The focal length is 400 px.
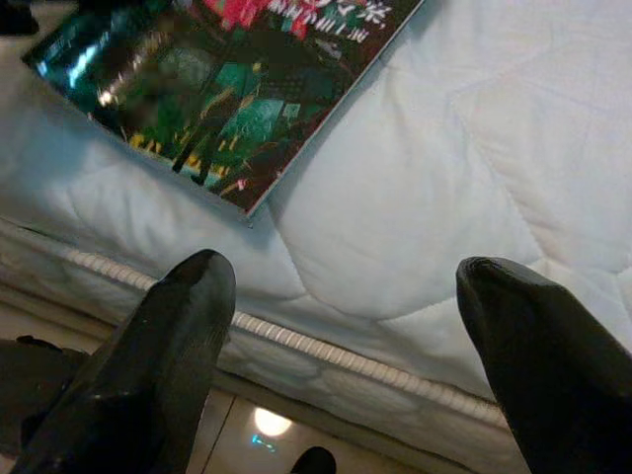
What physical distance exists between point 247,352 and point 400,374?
0.382 feet

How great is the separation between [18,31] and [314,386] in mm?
280

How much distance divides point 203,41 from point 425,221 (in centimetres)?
15.0

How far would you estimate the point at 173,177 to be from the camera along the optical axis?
0.21 m

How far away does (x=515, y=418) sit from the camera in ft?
0.26

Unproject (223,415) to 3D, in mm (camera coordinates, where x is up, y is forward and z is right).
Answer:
(-303, 669, -155)

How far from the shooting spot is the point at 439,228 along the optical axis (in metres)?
0.19

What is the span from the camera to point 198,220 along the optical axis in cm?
20.7

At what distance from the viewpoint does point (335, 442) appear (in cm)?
65.1

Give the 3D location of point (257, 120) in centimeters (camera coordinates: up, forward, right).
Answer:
(5.6, 20.0, -2.9)

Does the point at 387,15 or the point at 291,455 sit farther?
the point at 291,455

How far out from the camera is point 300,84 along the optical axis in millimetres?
201

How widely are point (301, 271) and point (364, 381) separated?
0.10m

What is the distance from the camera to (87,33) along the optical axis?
224mm

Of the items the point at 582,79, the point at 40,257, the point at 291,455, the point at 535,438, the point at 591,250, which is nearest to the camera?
the point at 535,438

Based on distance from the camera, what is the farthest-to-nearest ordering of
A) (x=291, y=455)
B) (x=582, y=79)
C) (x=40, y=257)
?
(x=291, y=455) > (x=40, y=257) > (x=582, y=79)

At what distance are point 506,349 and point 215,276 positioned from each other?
63 mm

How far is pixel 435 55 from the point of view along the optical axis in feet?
0.71

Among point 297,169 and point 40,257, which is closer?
point 297,169

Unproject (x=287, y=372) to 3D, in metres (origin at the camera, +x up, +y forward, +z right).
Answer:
(-0.103, 0.298, -0.021)

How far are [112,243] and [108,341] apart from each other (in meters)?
0.18

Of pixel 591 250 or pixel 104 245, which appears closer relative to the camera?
pixel 591 250

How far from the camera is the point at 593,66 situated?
210 millimetres
